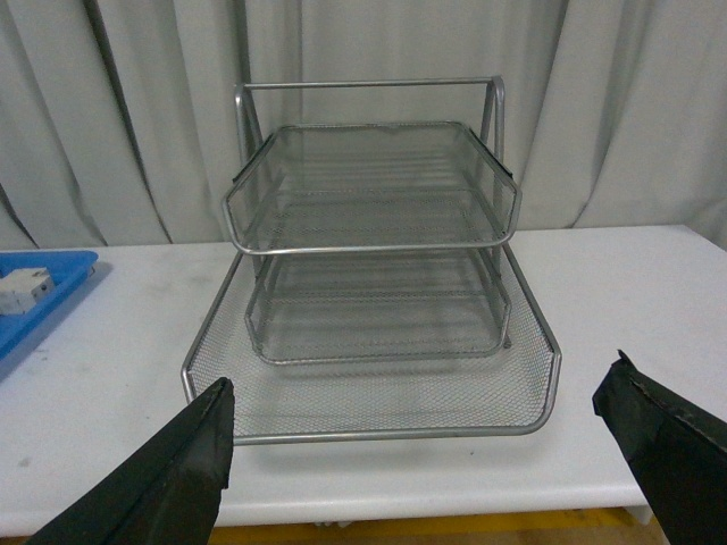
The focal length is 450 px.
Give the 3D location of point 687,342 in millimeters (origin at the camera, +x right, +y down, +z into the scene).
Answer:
(375, 75, 519)

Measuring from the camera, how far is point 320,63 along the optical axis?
60.8cm

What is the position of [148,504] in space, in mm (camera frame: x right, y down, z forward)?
(-32, 34, 67)

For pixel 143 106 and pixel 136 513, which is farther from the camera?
pixel 143 106

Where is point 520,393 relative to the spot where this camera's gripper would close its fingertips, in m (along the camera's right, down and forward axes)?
(0.105, 0.061, 0.225)

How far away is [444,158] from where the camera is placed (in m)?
0.688

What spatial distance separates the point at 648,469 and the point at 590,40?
0.668 m

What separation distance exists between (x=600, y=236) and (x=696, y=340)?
0.264 m

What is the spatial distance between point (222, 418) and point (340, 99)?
2.019 feet

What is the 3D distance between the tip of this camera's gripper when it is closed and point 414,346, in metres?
0.426

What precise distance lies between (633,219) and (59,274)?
89.5 centimetres

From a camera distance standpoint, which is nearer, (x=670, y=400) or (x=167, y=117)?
(x=670, y=400)

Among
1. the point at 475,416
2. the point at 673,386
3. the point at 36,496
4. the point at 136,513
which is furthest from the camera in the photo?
the point at 673,386

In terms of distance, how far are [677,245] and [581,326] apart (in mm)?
303

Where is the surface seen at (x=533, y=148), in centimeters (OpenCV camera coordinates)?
(25.5, -19.6, 67.8)

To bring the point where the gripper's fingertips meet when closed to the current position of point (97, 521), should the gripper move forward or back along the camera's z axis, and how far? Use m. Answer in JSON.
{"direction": "back", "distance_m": 0.038}

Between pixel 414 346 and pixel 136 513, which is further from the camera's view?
pixel 414 346

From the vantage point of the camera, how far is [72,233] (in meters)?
0.729

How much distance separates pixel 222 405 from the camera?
0.091 meters

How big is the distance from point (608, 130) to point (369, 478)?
601mm

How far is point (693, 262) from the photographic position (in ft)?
2.179

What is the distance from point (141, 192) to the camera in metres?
0.695

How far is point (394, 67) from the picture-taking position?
2.021 ft

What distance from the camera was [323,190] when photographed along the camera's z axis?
0.711m

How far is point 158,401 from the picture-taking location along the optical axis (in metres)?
0.459

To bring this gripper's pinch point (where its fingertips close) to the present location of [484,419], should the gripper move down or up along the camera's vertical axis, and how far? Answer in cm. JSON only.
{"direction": "down", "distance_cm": 7.7}

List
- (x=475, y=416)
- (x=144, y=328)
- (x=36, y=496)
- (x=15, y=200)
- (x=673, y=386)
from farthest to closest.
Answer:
(x=15, y=200) → (x=144, y=328) → (x=673, y=386) → (x=36, y=496) → (x=475, y=416)
